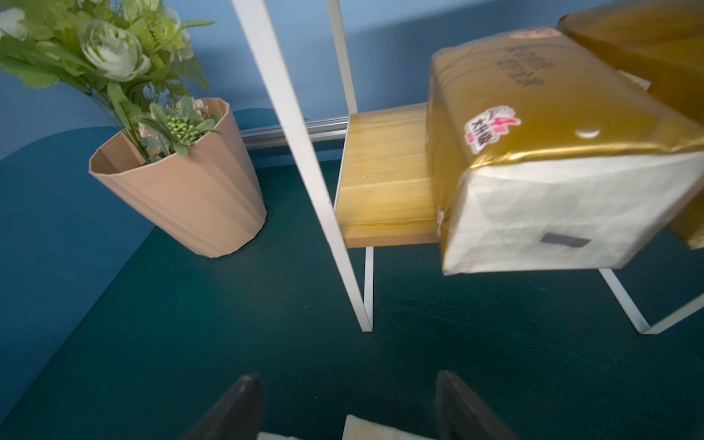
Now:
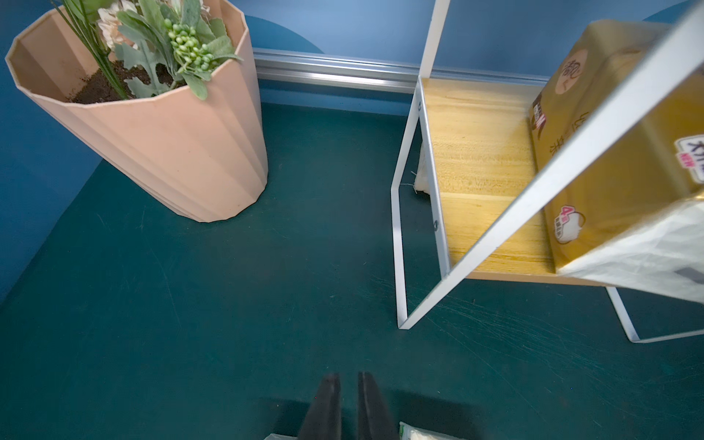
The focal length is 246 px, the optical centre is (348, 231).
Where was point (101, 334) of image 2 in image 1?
[131, 348]
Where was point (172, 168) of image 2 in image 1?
[179, 212]
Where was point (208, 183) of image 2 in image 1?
[208, 222]
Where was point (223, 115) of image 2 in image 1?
[209, 169]
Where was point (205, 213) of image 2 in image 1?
[213, 249]
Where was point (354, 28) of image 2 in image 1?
[326, 96]
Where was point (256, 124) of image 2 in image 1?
[242, 175]
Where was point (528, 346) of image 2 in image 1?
[504, 344]
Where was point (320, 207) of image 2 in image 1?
[304, 235]
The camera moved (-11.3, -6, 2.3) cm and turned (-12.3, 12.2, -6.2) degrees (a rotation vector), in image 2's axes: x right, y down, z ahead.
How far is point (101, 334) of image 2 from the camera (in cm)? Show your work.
Same point in image 1: (131, 348)
Lens distortion: small, but non-square pixels can throw off triangulation
Estimated depth ≈ 26.8 cm
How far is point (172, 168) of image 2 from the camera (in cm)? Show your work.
Same point in image 1: (179, 212)
Lens distortion: small
Without the rotation = (179, 212) rotated by (12.3, -12.2, 6.2) degrees = (81, 120)
Shift in x = 81 - 172 = -91 px
Pixels from centre = 81 - 348 = -267 px
Depth = (focal length * move right - pixels from centre * move ahead) / shift = (246 * (-11.3) - (-267) * 2.3) / (-91) = (-2779.8 - (-614.1)) / (-91) = -2165.7 / (-91) = 23.8 cm
